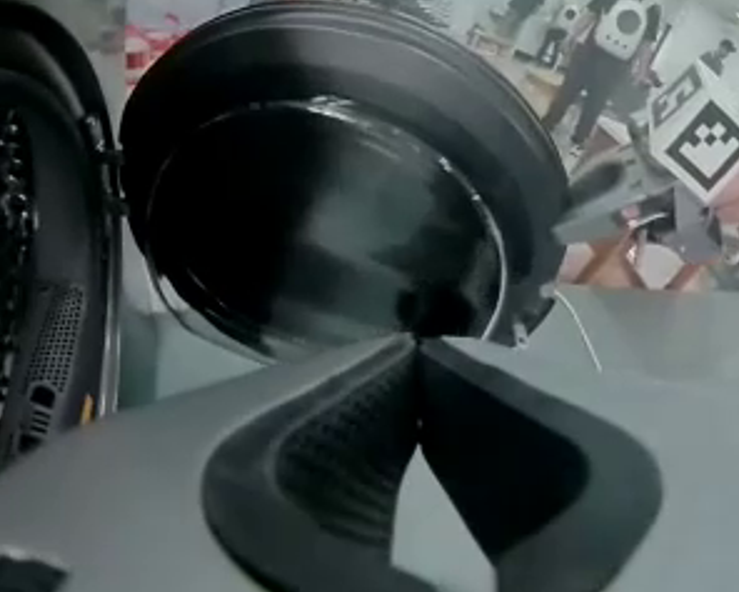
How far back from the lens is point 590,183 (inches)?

11.2 in

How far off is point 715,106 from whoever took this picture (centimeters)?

16.8 cm

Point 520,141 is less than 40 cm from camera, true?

yep

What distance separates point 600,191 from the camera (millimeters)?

271 mm

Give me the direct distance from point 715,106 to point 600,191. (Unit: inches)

4.5 in

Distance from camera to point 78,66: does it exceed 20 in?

nope

